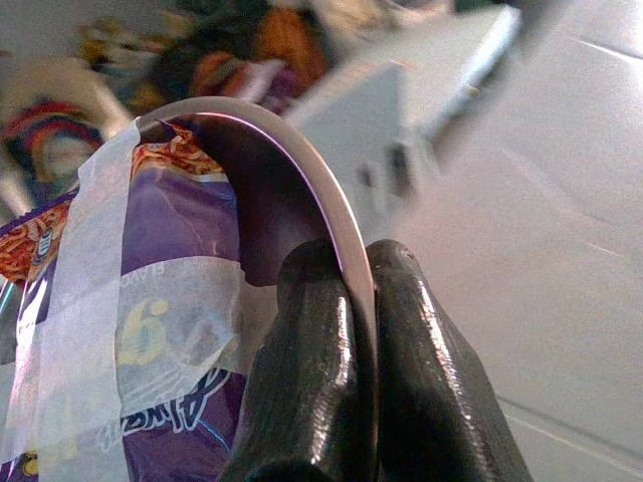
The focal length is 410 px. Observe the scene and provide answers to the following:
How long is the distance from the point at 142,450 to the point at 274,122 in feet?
0.278

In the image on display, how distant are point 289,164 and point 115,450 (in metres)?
0.082

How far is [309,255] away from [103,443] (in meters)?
0.070

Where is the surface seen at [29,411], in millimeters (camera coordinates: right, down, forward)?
(-84, 49, 117)

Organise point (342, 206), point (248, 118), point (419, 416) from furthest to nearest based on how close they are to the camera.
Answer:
point (248, 118), point (342, 206), point (419, 416)

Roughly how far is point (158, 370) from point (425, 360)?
0.220ft

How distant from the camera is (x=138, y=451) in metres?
0.094

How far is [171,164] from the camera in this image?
122 mm

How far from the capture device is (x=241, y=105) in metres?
0.114

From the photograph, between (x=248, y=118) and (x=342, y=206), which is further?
(x=248, y=118)

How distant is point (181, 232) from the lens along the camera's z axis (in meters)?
0.109

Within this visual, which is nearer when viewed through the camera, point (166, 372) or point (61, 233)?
point (166, 372)

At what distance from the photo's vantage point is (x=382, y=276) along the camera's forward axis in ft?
0.244

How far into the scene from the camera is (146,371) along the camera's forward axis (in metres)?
0.098

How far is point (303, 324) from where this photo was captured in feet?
0.207

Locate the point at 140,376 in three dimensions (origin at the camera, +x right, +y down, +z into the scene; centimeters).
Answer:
(-4.4, 3.3, 9.9)

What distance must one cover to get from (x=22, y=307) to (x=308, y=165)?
0.367 feet

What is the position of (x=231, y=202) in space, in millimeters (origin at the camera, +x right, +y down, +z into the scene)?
(-27, -11, 123)

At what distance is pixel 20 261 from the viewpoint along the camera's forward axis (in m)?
0.144

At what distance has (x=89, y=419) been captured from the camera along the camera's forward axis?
0.336 feet

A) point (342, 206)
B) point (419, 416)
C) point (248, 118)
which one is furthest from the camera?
point (248, 118)

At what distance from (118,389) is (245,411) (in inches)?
2.32
